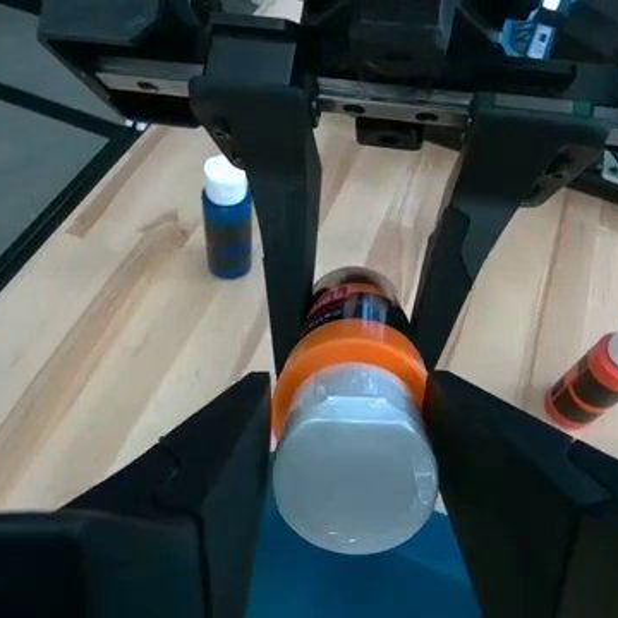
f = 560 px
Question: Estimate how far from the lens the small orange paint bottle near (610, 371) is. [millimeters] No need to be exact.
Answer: 319 mm.

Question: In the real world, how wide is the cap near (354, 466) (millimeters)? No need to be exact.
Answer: 25 mm.

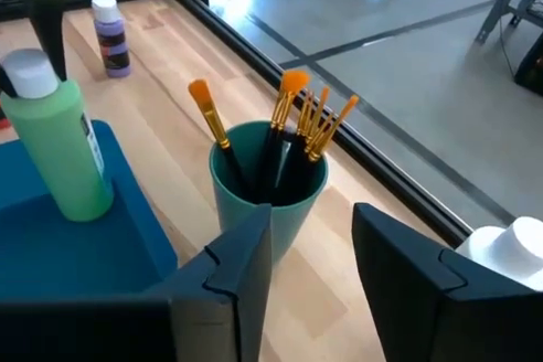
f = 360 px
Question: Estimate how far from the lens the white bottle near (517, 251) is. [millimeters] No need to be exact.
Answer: 196 mm.

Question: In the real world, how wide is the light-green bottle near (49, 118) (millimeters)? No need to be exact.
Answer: 48 mm.

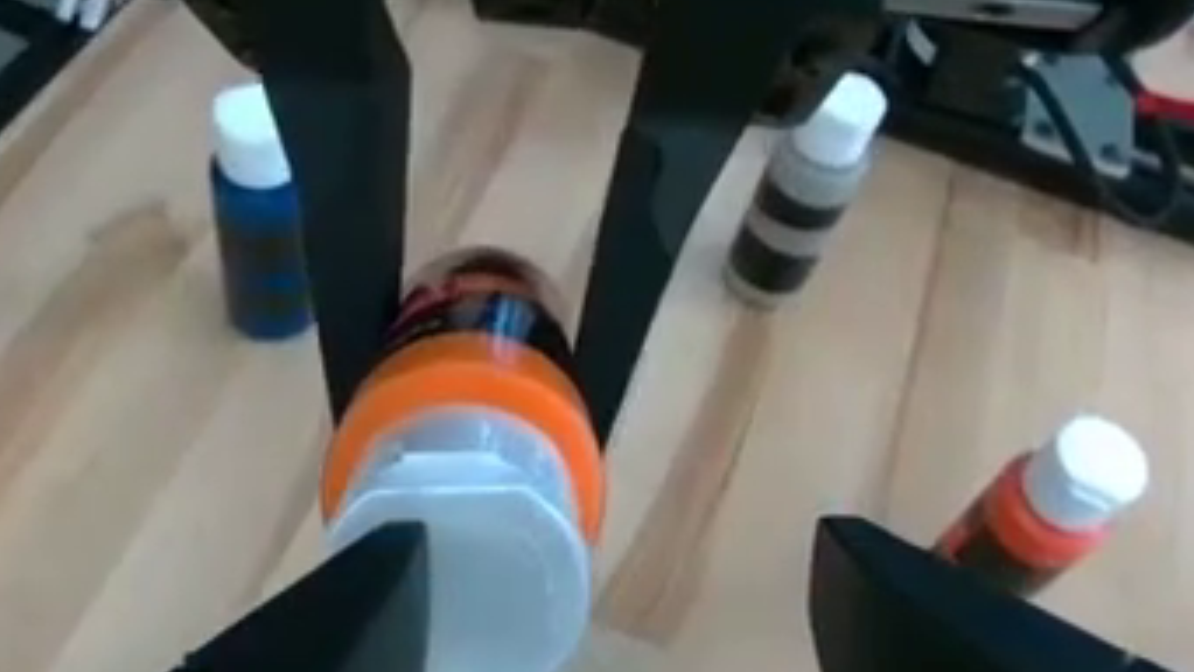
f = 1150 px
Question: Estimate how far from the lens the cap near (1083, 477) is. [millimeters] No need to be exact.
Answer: 310 mm.

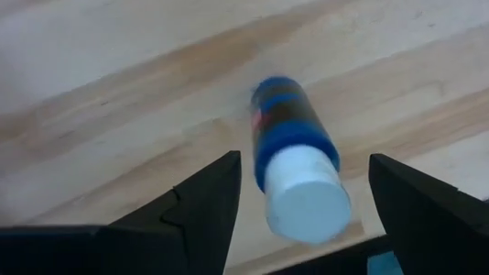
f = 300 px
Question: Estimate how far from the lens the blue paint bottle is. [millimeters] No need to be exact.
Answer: 104 mm.

